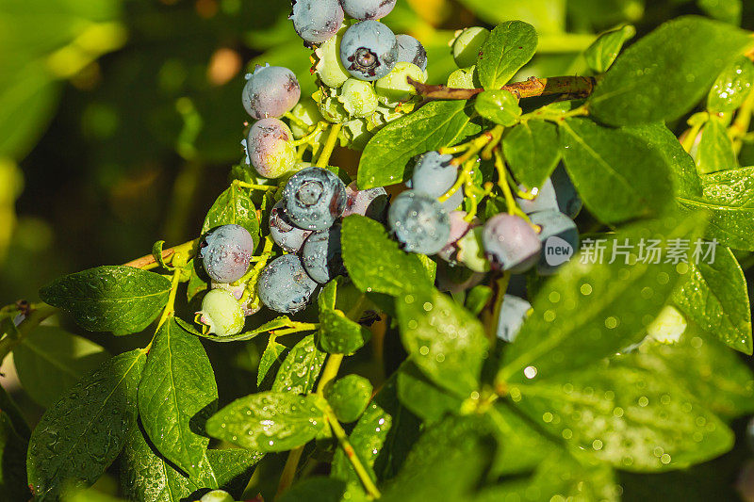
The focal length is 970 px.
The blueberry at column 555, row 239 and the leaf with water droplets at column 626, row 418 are 4.3cm apart.
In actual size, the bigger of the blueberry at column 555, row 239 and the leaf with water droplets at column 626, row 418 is the leaf with water droplets.
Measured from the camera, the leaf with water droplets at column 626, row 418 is 18.1cm away.
